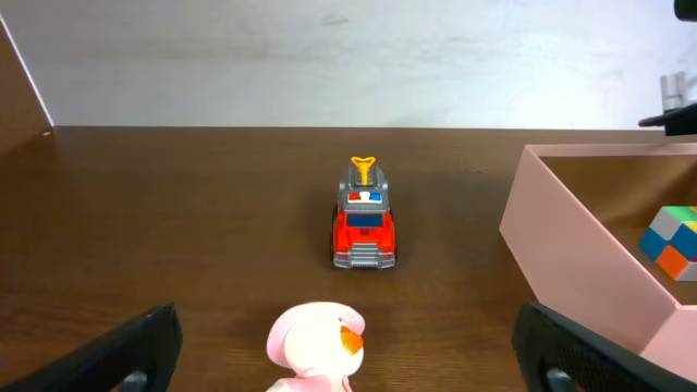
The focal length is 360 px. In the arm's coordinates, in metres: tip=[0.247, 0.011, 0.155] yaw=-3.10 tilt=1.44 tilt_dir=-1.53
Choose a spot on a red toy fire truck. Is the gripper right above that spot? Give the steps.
Red toy fire truck: pixel (364, 239)
Where the gripper would land: below the picture
Offset right in the picture: about 0.014 m
Offset up in the picture: about 0.189 m
Picture right, in the arm's axes = (cos(yaw), sin(yaw)) = (cos(-3.10), sin(-3.10)) = (-0.999, -0.042)
Picture up, in the arm's axes = (-sin(yaw), cos(yaw)) = (0.042, -0.999)
Move = offset right * picture right + offset up * picture up = 0.014 * (-0.999, -0.042) + 0.189 * (0.042, -0.999) = (-0.006, -0.189) m
Target = tip + move = (0.247, 0.011) + (-0.006, -0.189) = (0.241, -0.178) m
Length of the move = sqrt((-0.006)^2 + (-0.189)^2) = 0.189 m
Lined up (within 0.02 m)? 0.189 >= 0.02, so no
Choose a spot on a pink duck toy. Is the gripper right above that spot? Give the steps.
Pink duck toy: pixel (316, 341)
Where the gripper would land: below the picture
Offset right in the picture: about -0.021 m
Offset up in the picture: about 0.078 m
Picture right, in the arm's axes = (cos(yaw), sin(yaw)) = (cos(-3.10), sin(-3.10)) = (-0.999, -0.042)
Picture up, in the arm's axes = (-sin(yaw), cos(yaw)) = (0.042, -0.999)
Move = offset right * picture right + offset up * picture up = -0.021 * (-0.999, -0.042) + 0.078 * (0.042, -0.999) = (0.024, -0.077) m
Target = tip + move = (0.247, 0.011) + (0.024, -0.077) = (0.271, -0.066) m
Length of the move = sqrt(0.024^2 + (-0.077)^2) = 0.081 m
Lined up (within 0.02 m)? 0.081 >= 0.02, so no
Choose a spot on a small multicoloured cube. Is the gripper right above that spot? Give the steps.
Small multicoloured cube: pixel (669, 241)
Where the gripper would land: below the picture
Offset right in the picture: about 0.303 m
Offset up in the picture: about 0.193 m
Picture right, in the arm's axes = (cos(yaw), sin(yaw)) = (cos(-3.10), sin(-3.10)) = (-0.999, -0.042)
Picture up, in the arm's axes = (-sin(yaw), cos(yaw)) = (0.042, -0.999)
Move = offset right * picture right + offset up * picture up = 0.303 * (-0.999, -0.042) + 0.193 * (0.042, -0.999) = (-0.295, -0.206) m
Target = tip + move = (0.247, 0.011) + (-0.295, -0.206) = (-0.048, -0.195) m
Length of the move = sqrt((-0.295)^2 + (-0.206)^2) = 0.360 m
Lined up (within 0.02 m)? 0.360 >= 0.02, so no
